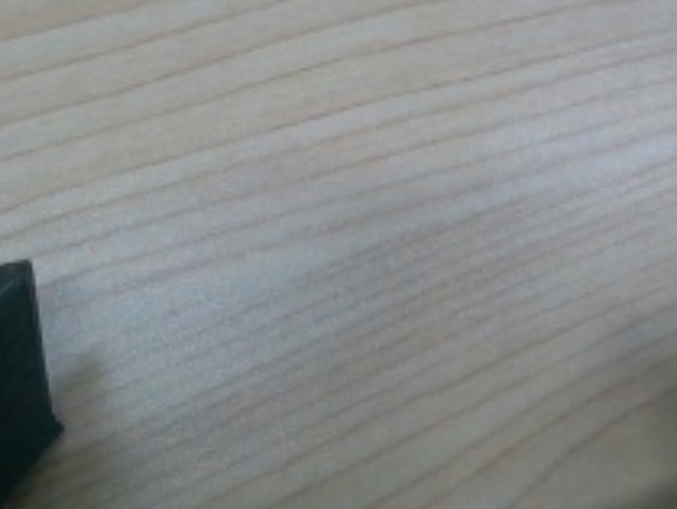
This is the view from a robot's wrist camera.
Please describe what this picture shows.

The picture shows a close view of a pale surface with curving wood grain, with part of a dark, angular object visible at the left edge.

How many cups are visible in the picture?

There are no cups visible in the picture.

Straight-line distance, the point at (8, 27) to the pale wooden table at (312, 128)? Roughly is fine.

6cm.

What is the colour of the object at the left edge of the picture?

It is a very dark green, close to black.

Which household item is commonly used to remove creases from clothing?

A clothes iron.

